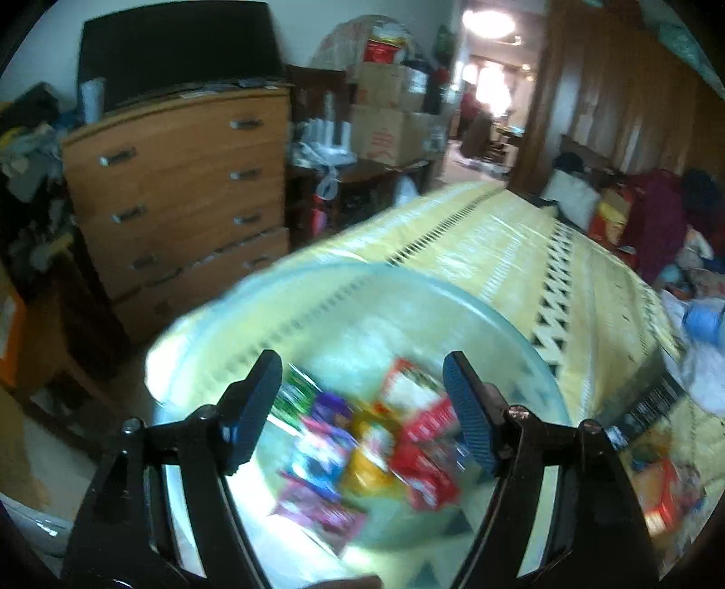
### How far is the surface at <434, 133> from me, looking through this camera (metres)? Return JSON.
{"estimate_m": 1.651}

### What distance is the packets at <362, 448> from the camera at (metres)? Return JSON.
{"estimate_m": 0.223}

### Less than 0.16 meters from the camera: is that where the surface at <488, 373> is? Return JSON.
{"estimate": false}

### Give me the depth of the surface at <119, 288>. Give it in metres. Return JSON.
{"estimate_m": 0.630}

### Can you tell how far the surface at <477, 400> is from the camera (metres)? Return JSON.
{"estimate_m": 0.081}

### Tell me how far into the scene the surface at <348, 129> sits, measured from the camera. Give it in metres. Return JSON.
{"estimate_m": 1.264}

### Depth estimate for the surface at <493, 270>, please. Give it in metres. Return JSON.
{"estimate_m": 0.566}

